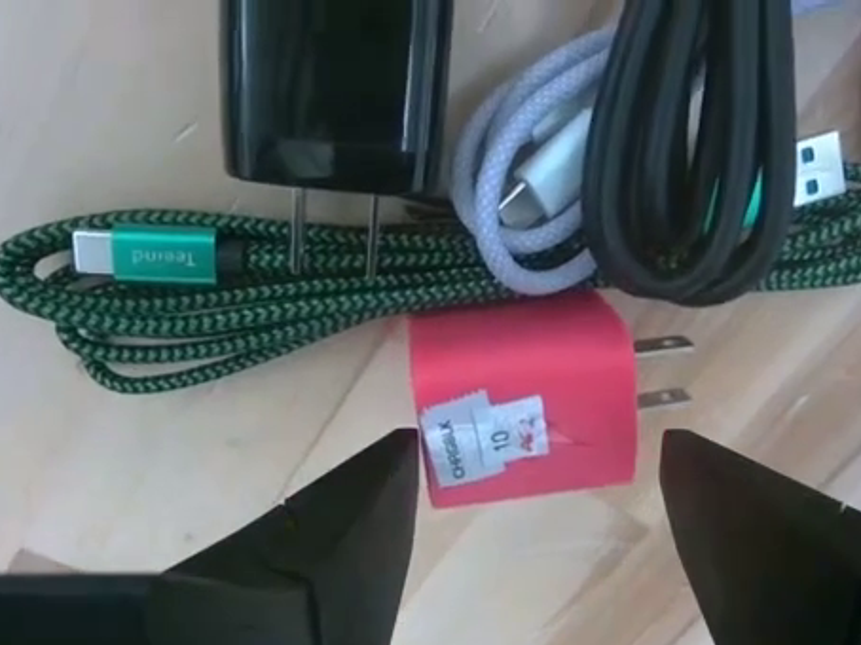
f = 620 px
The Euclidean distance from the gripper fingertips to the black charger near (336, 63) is 7.0 cm.
